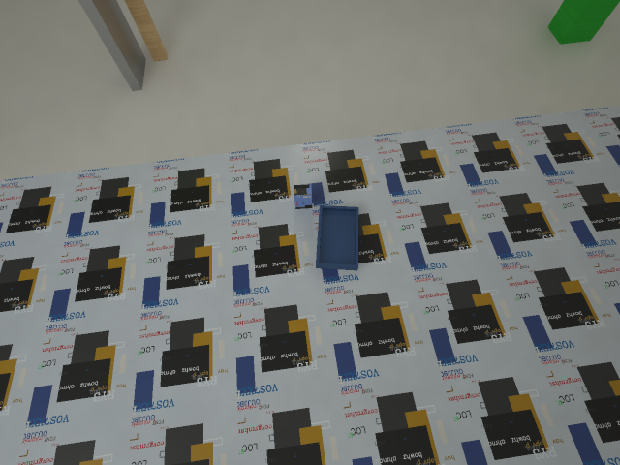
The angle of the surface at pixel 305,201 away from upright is 0 deg.
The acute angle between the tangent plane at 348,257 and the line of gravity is 90 deg.
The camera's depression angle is 63 deg.
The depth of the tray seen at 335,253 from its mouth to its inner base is 9 millimetres.
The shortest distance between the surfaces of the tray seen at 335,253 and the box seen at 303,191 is 15 millimetres.
